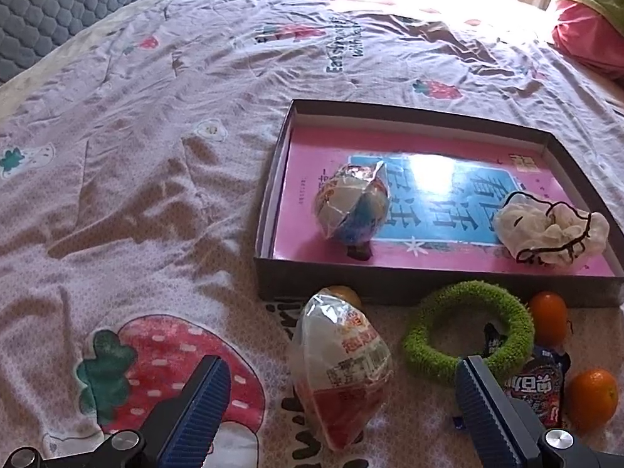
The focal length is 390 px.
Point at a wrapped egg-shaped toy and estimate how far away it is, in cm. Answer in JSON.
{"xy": [340, 368], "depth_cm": 17.5}
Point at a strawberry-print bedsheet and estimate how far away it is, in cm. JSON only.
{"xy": [70, 205], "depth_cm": 27.7}
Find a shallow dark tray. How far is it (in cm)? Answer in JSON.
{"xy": [433, 283], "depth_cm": 24.2}
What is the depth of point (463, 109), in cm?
47.1
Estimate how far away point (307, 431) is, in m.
0.198
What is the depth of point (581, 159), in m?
0.431
